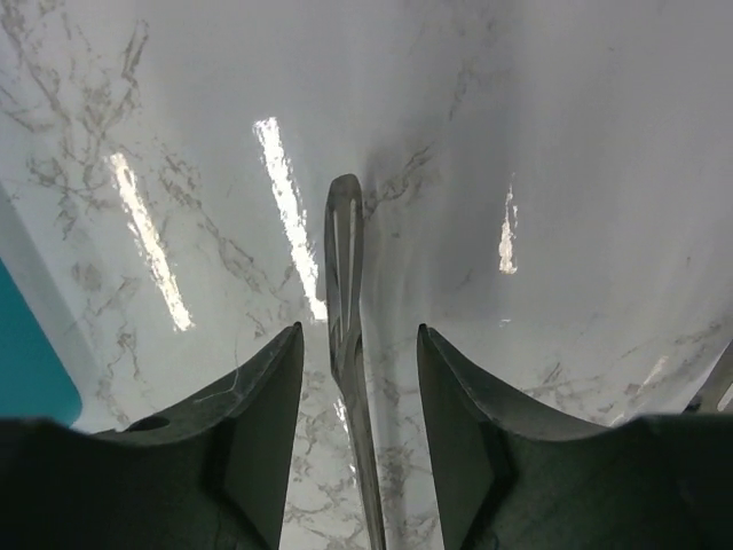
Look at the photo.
**Distance of pixel (58, 195) relative to pixel (447, 393), in cm? Roughly is fine.**
15

**Guess how far pixel (229, 355) is from the lens. Use cm. Roughly is fine.**
18

**From the camera's viewpoint, is pixel (58, 195) closer in than pixel (447, 393)? Answer yes or no.**
No

